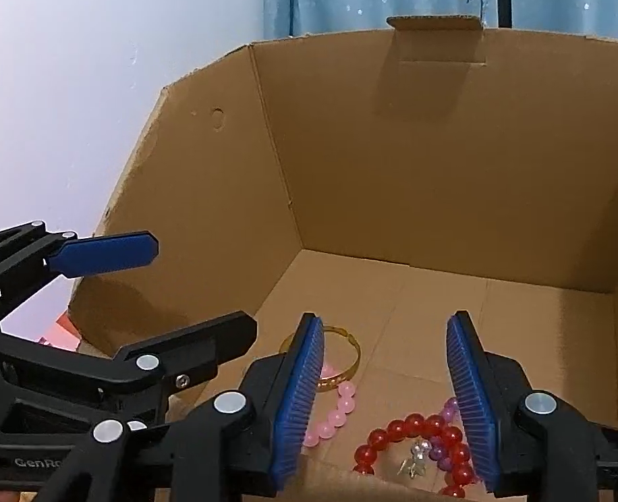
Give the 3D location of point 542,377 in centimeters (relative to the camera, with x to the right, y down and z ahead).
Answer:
(16.0, 9.3, 24.9)

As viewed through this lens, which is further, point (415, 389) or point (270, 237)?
point (270, 237)

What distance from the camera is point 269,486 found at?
0.07m

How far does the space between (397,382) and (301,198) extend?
186mm

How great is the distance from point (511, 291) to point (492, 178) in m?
0.10

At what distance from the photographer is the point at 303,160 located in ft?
1.15

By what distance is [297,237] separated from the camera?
1.358 ft

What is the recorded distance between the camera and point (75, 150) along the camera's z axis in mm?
818

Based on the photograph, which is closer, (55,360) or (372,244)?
(55,360)

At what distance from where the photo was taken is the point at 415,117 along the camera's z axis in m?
0.28

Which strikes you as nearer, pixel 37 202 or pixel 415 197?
pixel 415 197

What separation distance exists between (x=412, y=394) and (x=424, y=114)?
0.647 feet

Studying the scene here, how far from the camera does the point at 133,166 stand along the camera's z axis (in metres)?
0.24

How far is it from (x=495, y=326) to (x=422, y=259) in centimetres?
9.2

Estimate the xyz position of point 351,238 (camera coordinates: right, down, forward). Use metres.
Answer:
(0.039, -0.012, 0.382)

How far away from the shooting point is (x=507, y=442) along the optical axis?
0.07 meters

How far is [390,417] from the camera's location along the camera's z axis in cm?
26.2

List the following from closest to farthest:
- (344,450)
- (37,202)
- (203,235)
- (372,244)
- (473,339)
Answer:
(473,339) → (344,450) → (203,235) → (372,244) → (37,202)

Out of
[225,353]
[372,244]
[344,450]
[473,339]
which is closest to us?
[473,339]

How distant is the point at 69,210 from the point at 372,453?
2.852 feet

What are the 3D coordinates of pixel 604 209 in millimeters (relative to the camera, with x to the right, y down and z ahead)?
(210, -28, 242)

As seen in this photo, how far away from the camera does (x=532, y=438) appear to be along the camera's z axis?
0.217ft

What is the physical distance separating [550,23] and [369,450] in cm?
108.6
